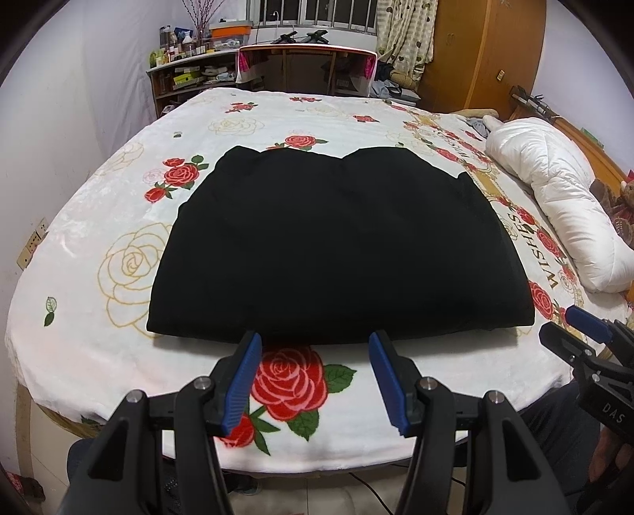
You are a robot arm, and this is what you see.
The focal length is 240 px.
Could you tell me how far apart the surface at x=194, y=243 and the surface at x=214, y=353 really are? Measure in m.
0.127
Work out how far the surface at x=440, y=191 is from the camera's viewpoint. Measure in m.
0.326
How much distance separates the camera from the surface at x=194, y=243? Measure in m.
0.253
depth from camera for the surface at x=454, y=292
Measure in m.
0.228
Which is farther out, the surface at x=214, y=353 or the surface at x=392, y=99?
surface at x=392, y=99
Using depth, how far is the surface at x=105, y=299 from the surface at x=392, y=99? Measure in m.
1.907
